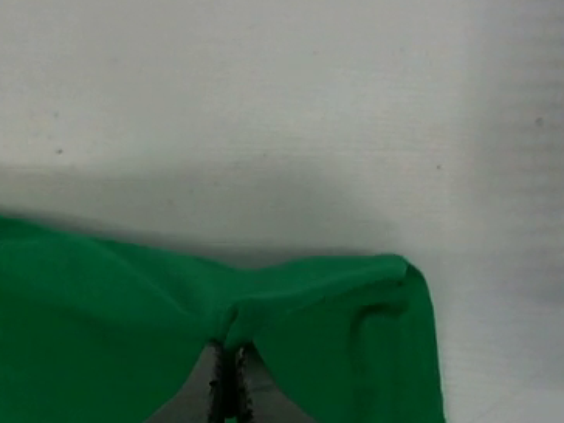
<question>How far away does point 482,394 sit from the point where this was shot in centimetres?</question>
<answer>Approximately 32.9 cm.</answer>
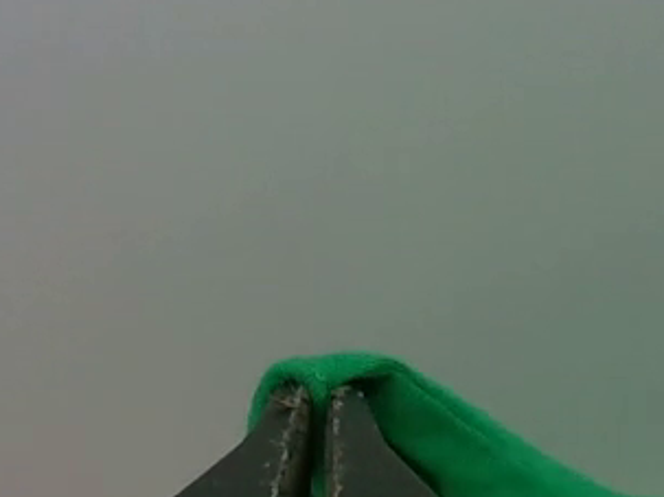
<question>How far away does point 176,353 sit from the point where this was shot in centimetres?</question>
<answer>Approximately 45.9 cm.</answer>
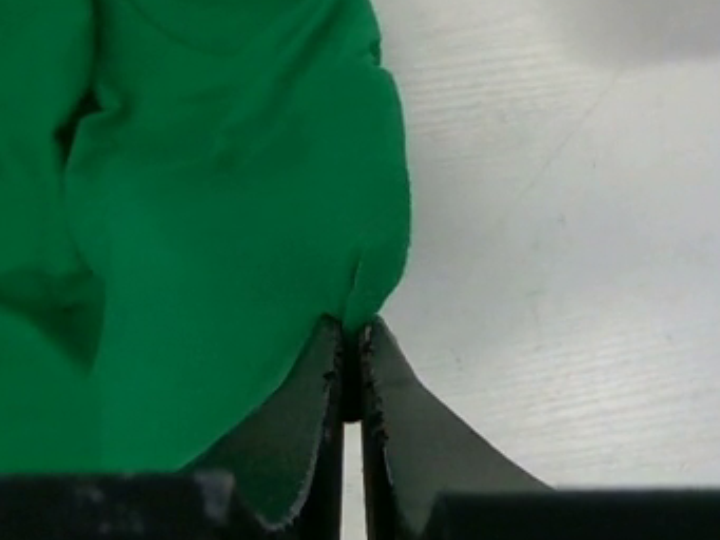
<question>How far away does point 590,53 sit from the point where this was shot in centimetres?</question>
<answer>Approximately 38.7 cm.</answer>
